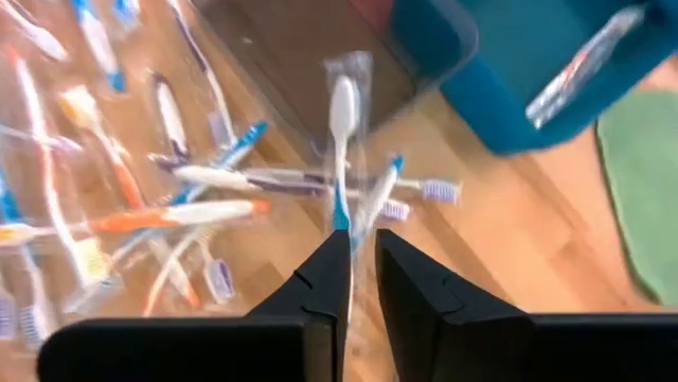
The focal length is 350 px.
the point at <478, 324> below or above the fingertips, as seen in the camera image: below
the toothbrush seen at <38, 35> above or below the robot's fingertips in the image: above
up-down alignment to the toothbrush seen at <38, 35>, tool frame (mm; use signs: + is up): 72
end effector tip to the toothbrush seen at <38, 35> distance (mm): 307
